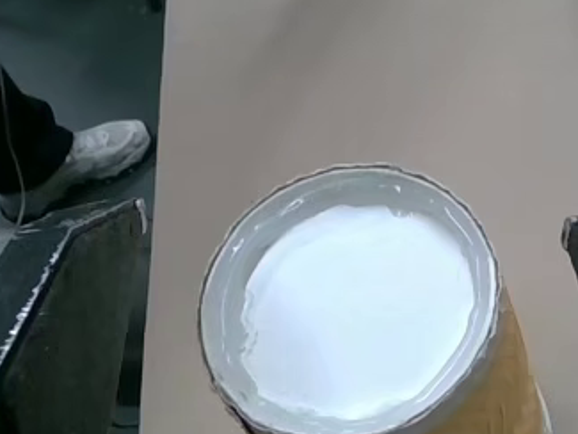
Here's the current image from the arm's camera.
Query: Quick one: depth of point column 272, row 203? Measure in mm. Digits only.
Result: 131
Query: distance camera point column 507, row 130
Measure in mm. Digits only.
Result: 227
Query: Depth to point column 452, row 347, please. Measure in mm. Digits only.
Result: 110
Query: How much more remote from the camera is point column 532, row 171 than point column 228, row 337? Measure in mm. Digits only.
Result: 95
